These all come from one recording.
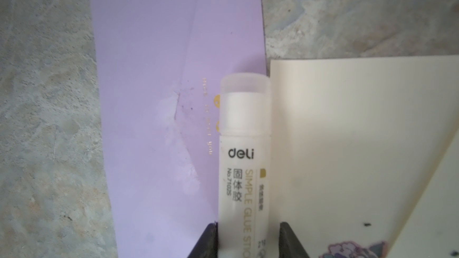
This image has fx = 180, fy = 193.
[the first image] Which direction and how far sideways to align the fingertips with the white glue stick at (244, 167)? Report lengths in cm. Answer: right: 0.1 cm
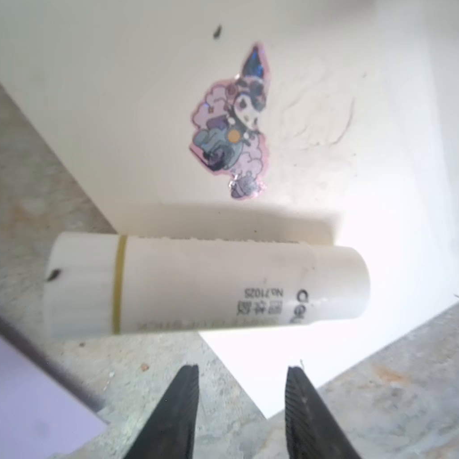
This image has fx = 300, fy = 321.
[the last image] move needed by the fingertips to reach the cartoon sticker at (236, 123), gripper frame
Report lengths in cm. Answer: left: 0.1 cm, then up: 6.9 cm, then forward: 2.8 cm
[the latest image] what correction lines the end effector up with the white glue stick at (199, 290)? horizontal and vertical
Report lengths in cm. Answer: left: 1.0 cm, then up: 3.5 cm
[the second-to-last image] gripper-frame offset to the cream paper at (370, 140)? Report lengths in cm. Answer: right: 6.4 cm, then up: 4.4 cm, then forward: 1.5 cm
